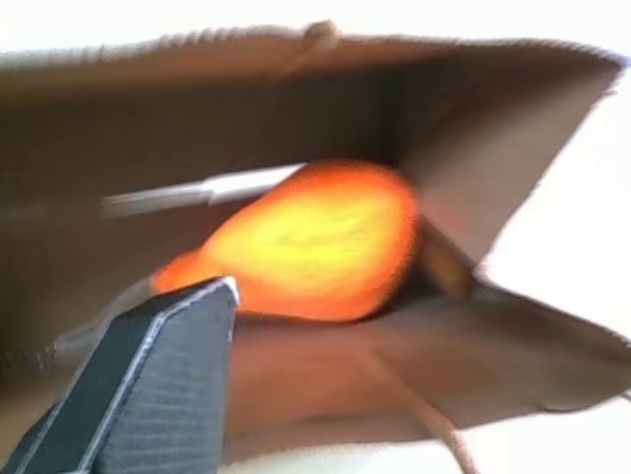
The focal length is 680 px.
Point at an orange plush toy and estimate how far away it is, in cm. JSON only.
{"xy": [311, 242], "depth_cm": 20.3}
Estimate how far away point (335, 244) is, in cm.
20.5
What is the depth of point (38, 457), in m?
0.062
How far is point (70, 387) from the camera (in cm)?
7.0
